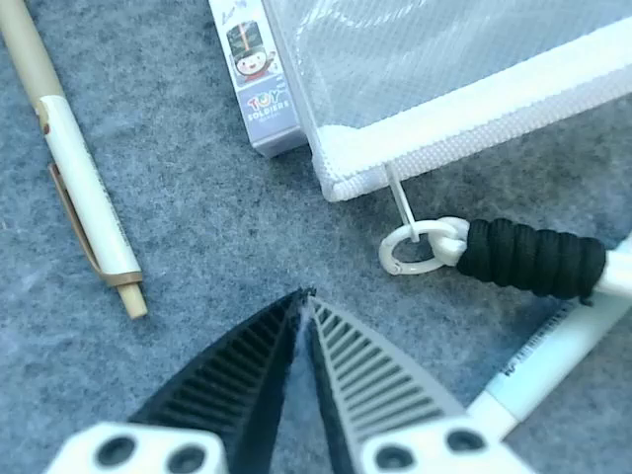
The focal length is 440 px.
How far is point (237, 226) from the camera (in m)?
0.144
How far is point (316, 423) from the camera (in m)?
0.136
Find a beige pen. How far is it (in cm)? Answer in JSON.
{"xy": [74, 178], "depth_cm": 14.4}
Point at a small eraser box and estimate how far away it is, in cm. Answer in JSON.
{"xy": [259, 80], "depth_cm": 13.1}
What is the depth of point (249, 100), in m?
0.131
